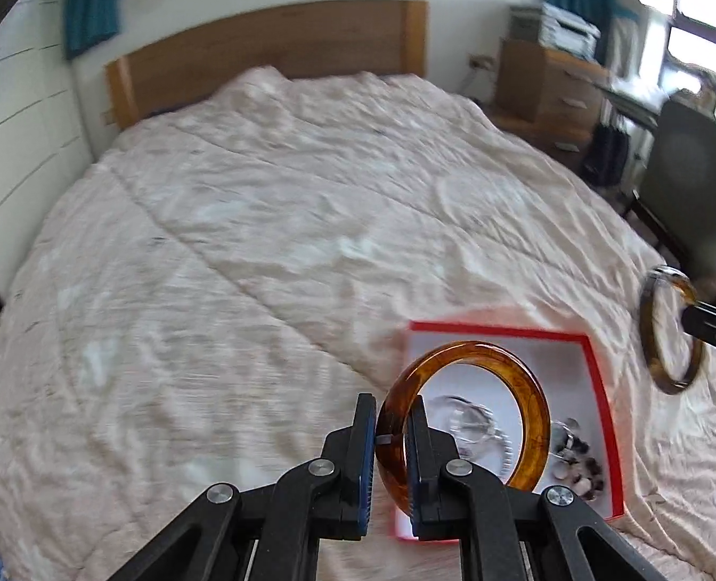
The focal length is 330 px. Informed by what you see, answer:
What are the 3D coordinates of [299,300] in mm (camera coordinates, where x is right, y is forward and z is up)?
(-70, 391, -11)

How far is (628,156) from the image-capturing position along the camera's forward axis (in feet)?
3.82

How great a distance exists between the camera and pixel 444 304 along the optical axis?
378 mm

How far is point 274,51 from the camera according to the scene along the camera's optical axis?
1171mm

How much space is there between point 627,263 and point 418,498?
543 mm

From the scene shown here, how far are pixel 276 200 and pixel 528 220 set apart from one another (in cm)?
44.4

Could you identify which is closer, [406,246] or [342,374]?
[342,374]

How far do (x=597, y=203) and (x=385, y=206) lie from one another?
1.443 ft

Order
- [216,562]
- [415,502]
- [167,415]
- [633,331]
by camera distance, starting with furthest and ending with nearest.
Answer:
[633,331] > [167,415] > [415,502] > [216,562]

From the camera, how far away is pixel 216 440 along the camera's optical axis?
10.65 inches

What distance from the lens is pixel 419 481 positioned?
6.9 cm

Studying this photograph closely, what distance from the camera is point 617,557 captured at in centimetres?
3.2

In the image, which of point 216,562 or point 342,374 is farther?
point 342,374

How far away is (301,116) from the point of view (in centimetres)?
91.2

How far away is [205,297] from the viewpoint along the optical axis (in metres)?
0.40

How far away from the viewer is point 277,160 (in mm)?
710

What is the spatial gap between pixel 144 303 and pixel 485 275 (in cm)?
47.3

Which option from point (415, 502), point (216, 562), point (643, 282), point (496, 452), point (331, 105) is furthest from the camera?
point (331, 105)

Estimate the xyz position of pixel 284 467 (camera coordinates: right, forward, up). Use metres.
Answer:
(-0.068, 0.252, -0.153)

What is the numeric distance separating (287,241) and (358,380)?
0.842 ft

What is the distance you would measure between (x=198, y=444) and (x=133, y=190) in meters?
0.76

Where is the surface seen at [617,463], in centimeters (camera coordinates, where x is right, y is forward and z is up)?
(23.6, 19.8, -15.5)

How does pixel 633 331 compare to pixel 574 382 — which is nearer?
pixel 574 382
